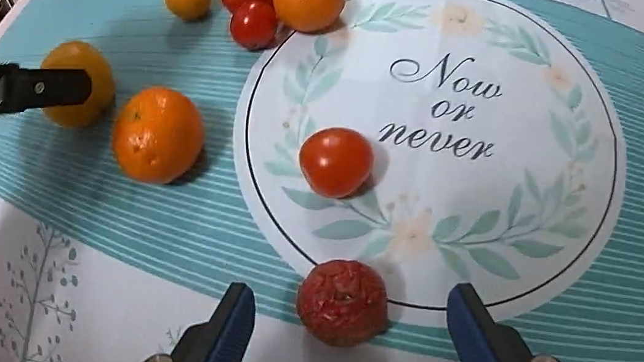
Edge to edge, the red tomato spans 2.9 cm.
From where the picture was taken, the red tomato is about 14.2 cm away.
The width of the rough red fruit is 3.1 cm.
A string stretched from the red tomato located at x=338, y=161 to the rough red fruit located at x=340, y=301 would measure 5.3 cm.
